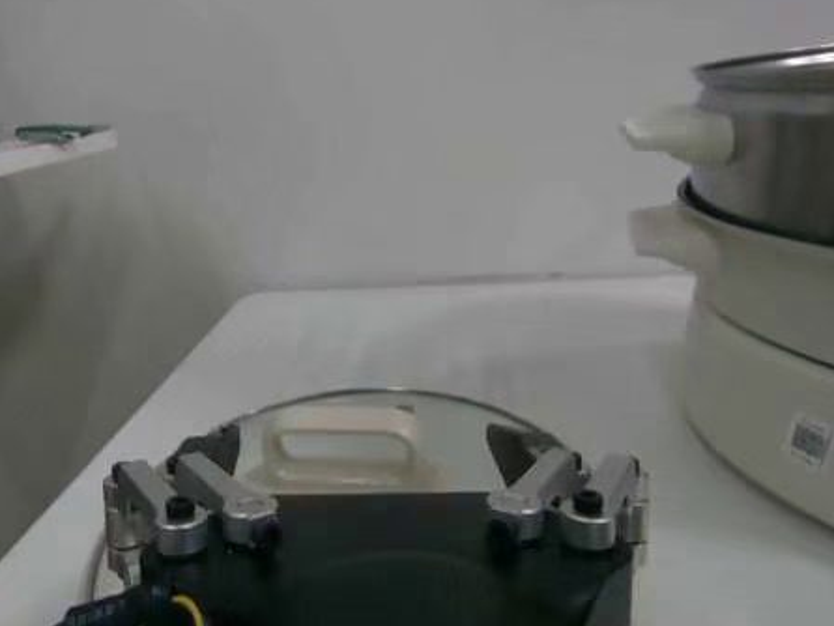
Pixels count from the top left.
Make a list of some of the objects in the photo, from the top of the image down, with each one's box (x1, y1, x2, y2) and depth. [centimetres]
green object: [15, 123, 108, 144]; 53.3 cm
glass pot lid: [228, 389, 559, 493]; 34.7 cm

